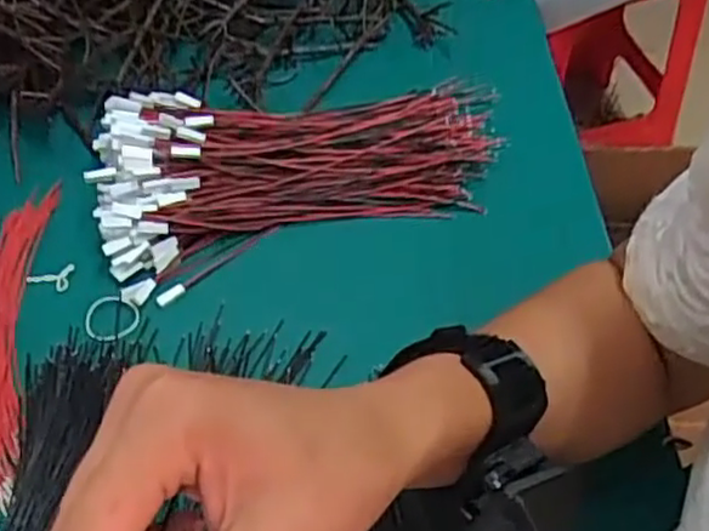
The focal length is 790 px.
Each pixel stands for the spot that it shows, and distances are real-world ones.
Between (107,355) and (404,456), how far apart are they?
293mm

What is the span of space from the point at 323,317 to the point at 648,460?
0.217 metres

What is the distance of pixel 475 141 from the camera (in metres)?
0.585

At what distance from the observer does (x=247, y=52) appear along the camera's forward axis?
0.659m

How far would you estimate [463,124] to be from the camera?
0.593 m

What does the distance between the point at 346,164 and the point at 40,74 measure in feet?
0.776

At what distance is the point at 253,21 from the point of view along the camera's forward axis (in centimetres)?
67.2

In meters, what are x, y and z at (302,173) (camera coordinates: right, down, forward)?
(-0.038, -0.059, 0.560)

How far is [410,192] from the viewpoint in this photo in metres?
0.568

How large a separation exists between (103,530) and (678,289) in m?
0.259

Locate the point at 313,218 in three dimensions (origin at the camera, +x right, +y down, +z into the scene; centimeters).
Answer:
(-3.0, -2.9, 55.8)

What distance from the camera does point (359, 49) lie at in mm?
690

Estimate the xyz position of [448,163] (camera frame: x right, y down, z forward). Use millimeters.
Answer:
(62, -67, 576)

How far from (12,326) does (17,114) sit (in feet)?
0.604

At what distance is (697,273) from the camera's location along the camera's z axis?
0.331 m

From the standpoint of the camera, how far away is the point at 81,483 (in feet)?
0.674

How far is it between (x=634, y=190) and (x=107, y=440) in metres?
1.124

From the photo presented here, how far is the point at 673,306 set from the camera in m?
0.353
